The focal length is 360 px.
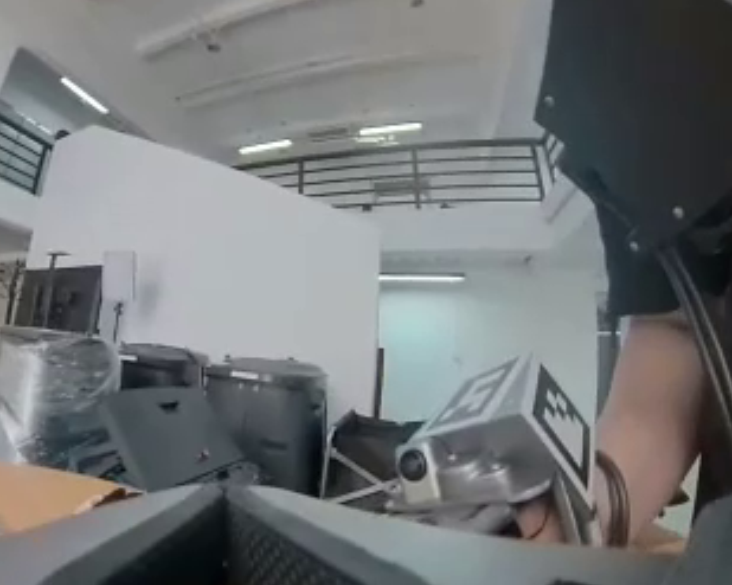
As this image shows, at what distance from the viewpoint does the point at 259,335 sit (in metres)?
3.022

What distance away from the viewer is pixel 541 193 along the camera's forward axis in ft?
16.425

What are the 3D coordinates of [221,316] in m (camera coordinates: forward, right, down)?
(3.076, -1.300, 0.219)

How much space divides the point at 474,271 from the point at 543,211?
5.635ft

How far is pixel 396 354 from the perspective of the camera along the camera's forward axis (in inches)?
235.03

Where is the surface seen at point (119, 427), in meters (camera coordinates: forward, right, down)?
(0.936, -0.783, 0.466)

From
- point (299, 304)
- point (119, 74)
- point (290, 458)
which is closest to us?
point (290, 458)

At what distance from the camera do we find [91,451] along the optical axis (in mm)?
1072

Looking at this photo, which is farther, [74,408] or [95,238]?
[95,238]

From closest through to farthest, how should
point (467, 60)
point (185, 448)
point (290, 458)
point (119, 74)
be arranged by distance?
point (185, 448) < point (290, 458) < point (119, 74) < point (467, 60)

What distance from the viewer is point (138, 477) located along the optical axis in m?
0.868

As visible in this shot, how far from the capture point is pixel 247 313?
120.50 inches

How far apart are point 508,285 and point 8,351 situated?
6452 mm

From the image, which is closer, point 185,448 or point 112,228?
point 185,448

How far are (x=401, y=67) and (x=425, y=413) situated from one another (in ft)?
20.622

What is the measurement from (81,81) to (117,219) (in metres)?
3.560

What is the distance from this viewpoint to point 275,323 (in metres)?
3.032

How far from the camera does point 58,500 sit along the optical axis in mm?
556

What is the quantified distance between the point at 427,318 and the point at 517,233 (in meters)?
1.988

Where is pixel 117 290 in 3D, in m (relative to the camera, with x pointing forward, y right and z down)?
(2.745, -2.266, -0.036)

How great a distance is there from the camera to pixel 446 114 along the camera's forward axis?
7822mm

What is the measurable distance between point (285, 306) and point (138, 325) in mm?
1617
